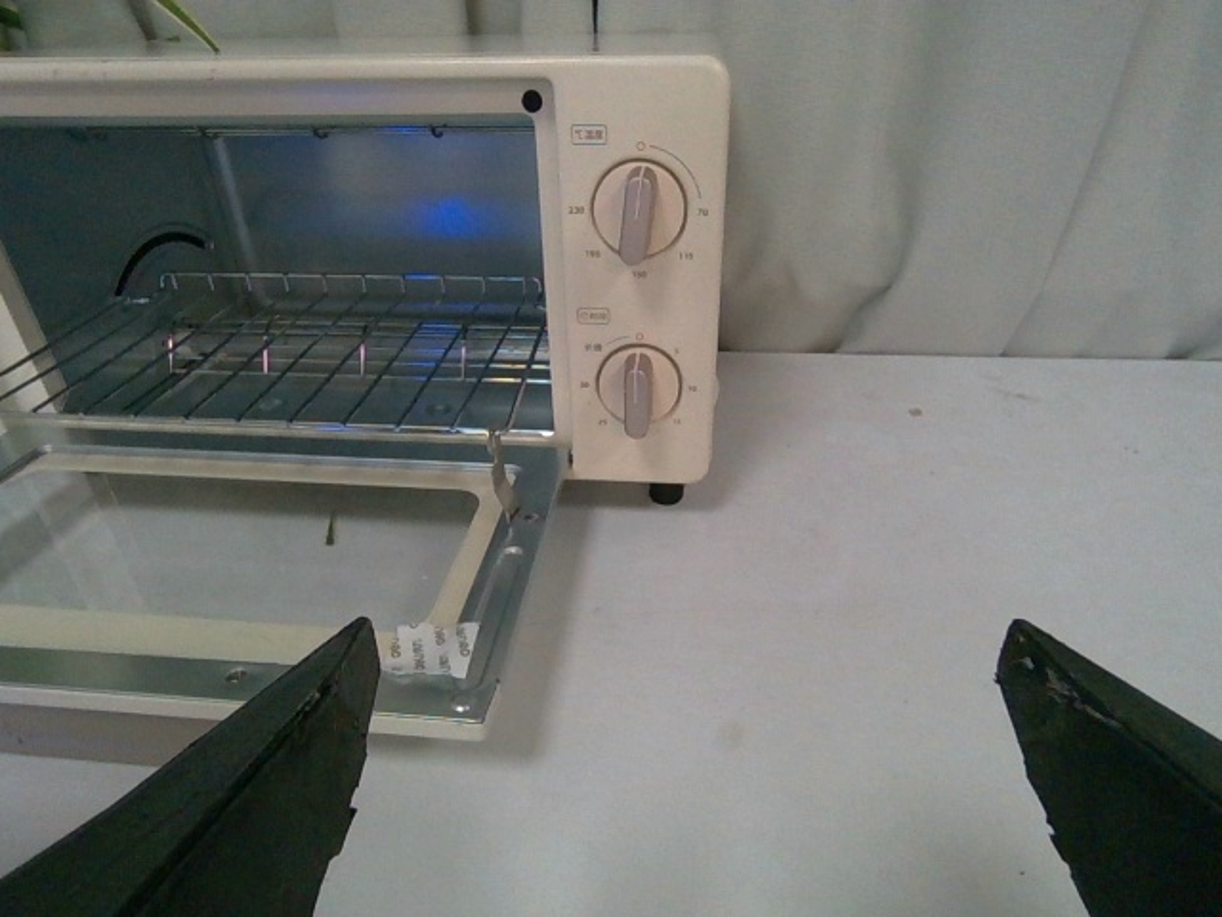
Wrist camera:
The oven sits 52 centimetres from the camera.
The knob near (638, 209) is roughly 4 centimetres across.
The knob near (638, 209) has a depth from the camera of 28 centimetres.
